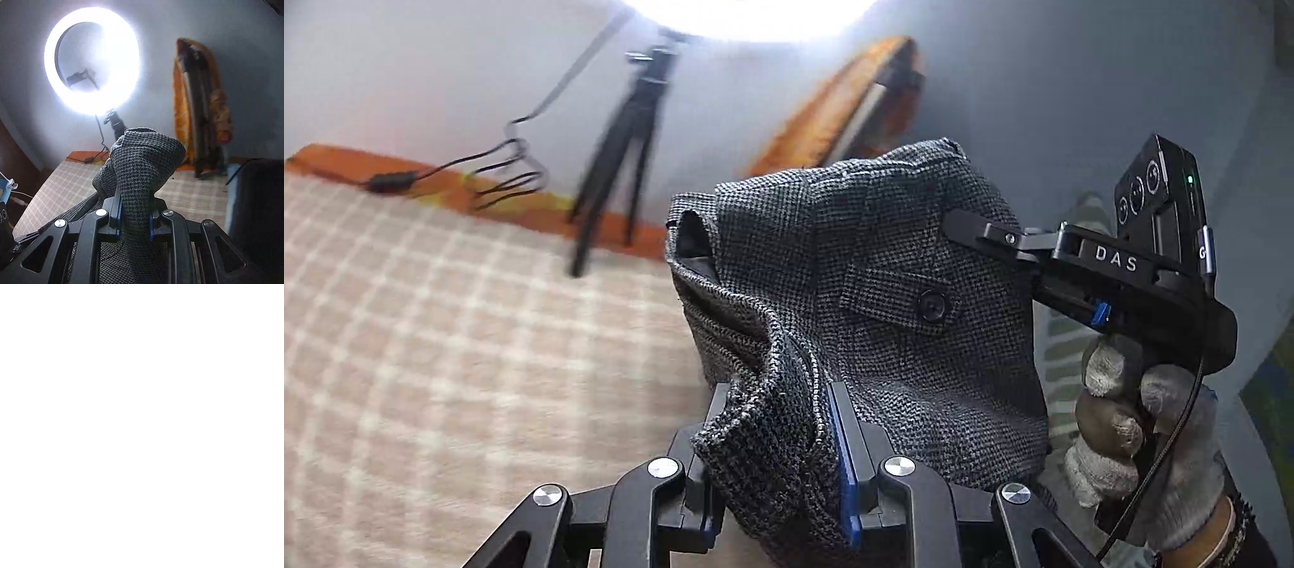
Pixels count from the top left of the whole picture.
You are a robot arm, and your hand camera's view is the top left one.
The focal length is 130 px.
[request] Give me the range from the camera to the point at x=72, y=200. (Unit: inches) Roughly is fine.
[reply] 15 inches.
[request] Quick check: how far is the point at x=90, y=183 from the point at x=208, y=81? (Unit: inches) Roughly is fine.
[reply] 18 inches.
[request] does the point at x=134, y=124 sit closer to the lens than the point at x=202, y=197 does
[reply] No.
